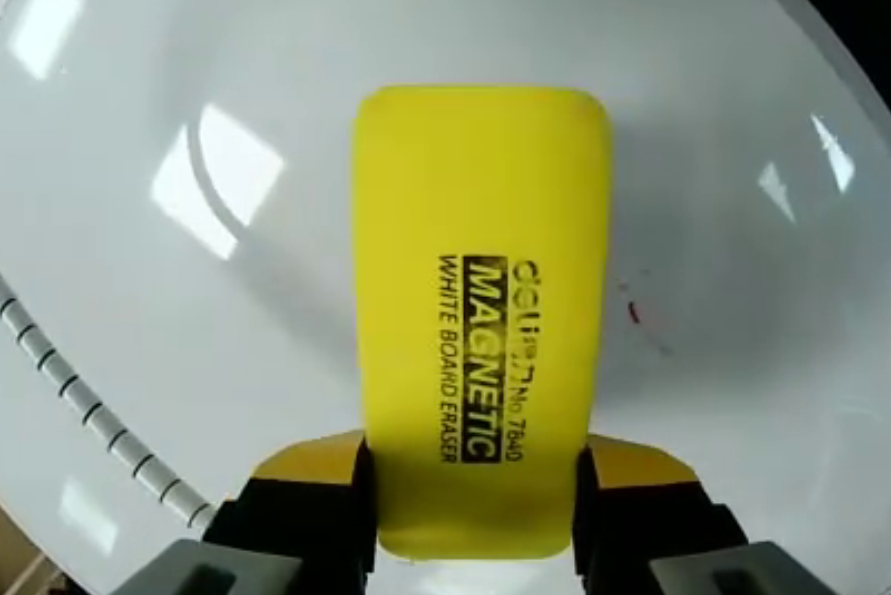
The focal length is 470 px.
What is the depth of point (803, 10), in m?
0.154
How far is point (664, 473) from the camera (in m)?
0.079
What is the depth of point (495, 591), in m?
0.188
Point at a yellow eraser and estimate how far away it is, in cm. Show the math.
Location: (480, 181)
Opposite edges: (359, 323), (600, 323)
Apparent size = 600 − 359 = 241 px
Actual size ≈ 4.4 cm
Distance = focal length × actual size ÷ apparent size = 470 × 4.4 ÷ 241 = 8.6 cm
